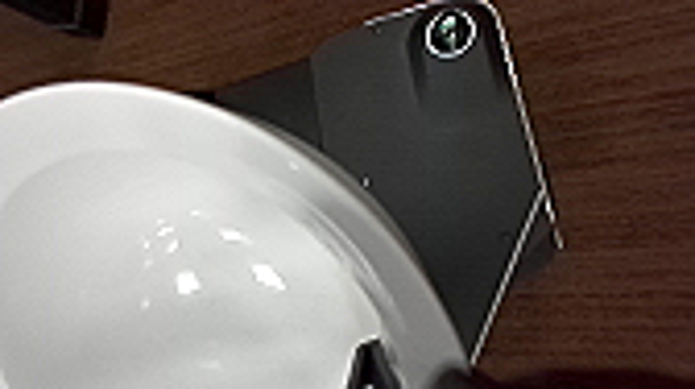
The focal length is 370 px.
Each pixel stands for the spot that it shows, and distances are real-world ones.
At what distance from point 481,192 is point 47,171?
0.348 metres

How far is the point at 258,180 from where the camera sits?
0.125 metres

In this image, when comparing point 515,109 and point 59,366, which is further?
point 515,109

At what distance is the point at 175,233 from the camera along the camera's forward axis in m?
0.155

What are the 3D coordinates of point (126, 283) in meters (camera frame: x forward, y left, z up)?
(0.158, 0.093, -0.038)

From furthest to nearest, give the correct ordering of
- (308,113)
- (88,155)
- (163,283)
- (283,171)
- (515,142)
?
(308,113), (515,142), (163,283), (88,155), (283,171)

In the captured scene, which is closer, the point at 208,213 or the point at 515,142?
the point at 208,213

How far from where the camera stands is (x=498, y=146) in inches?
15.17

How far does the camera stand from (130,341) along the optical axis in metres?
0.159

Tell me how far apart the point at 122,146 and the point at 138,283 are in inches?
2.43

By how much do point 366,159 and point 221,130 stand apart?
0.328m

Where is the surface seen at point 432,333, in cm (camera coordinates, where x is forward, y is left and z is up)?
(11.8, -2.7, -4.4)

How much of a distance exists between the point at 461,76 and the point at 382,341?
34.5cm

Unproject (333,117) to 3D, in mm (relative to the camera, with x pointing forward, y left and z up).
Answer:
(456, 17, 93)

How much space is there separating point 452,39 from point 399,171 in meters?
0.157

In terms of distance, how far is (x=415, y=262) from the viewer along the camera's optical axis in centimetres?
12.1

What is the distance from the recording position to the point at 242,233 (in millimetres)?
151

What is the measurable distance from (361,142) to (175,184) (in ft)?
1.024

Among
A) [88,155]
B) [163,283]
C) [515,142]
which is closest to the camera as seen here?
[88,155]

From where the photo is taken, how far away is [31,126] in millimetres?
126

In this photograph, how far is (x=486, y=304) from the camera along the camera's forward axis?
0.359 meters

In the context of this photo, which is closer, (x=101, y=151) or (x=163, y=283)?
(x=101, y=151)

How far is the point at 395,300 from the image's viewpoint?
12.0cm
